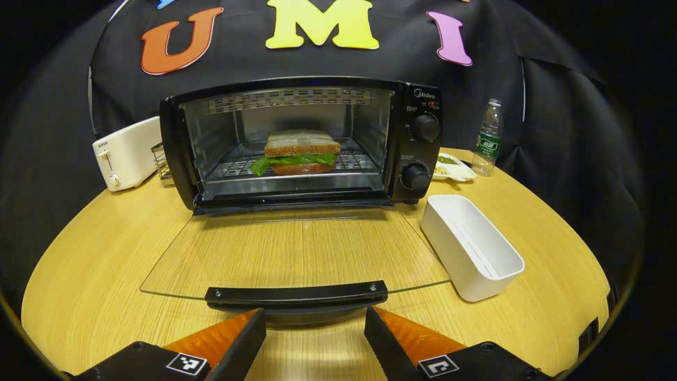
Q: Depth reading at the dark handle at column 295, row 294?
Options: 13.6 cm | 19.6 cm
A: 13.6 cm
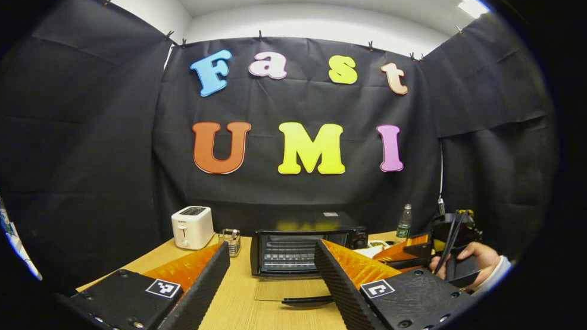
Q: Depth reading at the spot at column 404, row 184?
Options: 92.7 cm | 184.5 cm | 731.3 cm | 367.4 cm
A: 92.7 cm
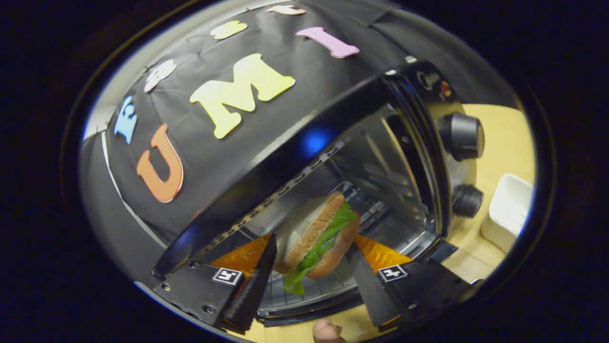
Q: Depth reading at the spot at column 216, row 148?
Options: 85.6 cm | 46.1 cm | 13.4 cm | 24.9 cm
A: 46.1 cm
